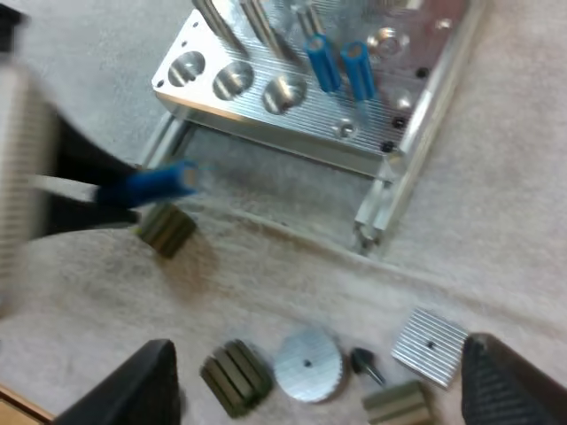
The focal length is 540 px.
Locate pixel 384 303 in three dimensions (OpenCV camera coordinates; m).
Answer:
(0.072, 0.063, 0.415)

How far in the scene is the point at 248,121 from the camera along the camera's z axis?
18.04 inches

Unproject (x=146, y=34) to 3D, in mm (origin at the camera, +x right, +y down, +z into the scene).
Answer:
(-160, -208, 608)

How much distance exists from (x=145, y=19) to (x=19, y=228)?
0.509 metres

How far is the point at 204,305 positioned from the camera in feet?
1.505

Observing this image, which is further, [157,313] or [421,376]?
[157,313]

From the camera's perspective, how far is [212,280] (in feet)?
1.528

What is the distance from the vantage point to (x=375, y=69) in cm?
43.1

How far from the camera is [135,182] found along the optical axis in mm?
310

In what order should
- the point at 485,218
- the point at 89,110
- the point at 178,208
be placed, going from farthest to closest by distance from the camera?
the point at 89,110 > the point at 178,208 > the point at 485,218

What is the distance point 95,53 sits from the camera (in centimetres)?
62.0

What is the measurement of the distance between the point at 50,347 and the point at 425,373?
1.079 feet

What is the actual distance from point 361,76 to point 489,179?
5.15 inches

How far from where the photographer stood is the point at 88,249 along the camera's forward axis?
1.694 feet

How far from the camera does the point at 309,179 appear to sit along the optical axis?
0.476 meters

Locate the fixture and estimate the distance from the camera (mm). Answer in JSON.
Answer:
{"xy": [292, 105], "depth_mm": 444}

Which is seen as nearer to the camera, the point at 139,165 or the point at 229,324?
the point at 229,324

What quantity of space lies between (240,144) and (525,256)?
26.7 centimetres
